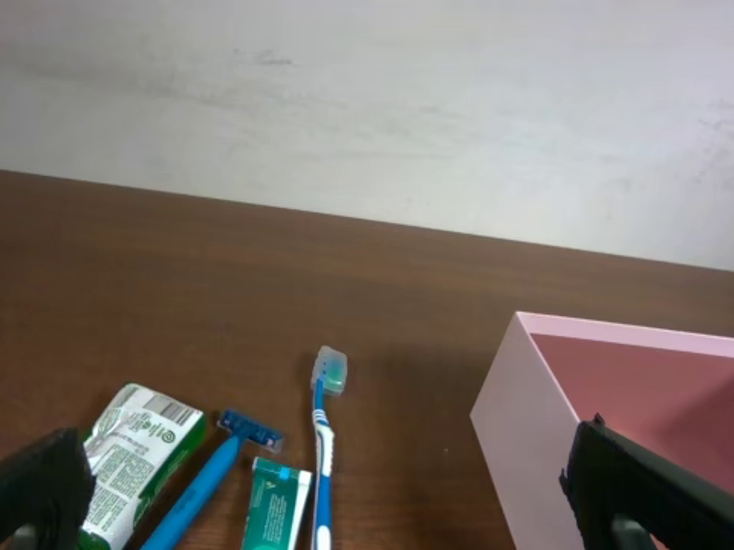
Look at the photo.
Which way could the green packet at (150, 428) slide in the image and risk hitting the toothpaste tube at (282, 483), right or left?
[a] left [b] right
b
Should the operator aim the camera further right or left to push the green packet at (150, 428) out of the frame sooner?
[a] right [b] left
a
